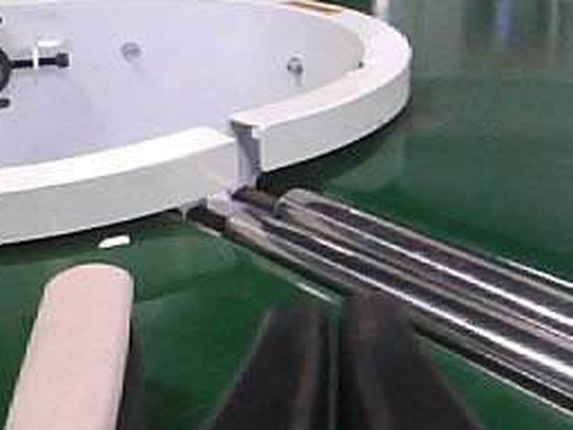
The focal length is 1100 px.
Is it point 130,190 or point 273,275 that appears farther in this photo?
point 130,190

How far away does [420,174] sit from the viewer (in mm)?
744

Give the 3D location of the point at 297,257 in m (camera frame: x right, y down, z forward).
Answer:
(0.007, 0.023, 0.623)

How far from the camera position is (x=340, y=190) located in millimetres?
724

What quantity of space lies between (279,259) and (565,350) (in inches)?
6.95

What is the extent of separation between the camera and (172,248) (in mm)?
637

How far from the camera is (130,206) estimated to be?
657mm

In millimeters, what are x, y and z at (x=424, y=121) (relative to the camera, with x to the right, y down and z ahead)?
(108, -73, 853)

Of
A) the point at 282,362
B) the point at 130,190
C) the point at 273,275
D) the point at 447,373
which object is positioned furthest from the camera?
the point at 130,190

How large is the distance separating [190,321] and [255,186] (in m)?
0.185

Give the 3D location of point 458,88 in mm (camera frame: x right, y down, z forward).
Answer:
(147, -109, 935)

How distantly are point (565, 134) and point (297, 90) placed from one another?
340 mm

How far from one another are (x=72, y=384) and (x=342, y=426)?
0.997 feet

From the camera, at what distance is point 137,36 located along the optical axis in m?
1.152

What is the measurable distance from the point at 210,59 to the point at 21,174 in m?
0.507

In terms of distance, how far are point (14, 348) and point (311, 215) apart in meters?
0.209

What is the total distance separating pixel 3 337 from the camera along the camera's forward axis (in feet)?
1.799

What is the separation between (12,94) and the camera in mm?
1141

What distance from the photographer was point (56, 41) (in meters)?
1.144

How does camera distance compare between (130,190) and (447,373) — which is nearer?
(447,373)

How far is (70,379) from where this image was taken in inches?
15.73

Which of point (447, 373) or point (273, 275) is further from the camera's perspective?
point (273, 275)

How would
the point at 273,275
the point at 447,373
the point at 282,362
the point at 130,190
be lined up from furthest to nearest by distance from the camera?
the point at 130,190, the point at 273,275, the point at 447,373, the point at 282,362
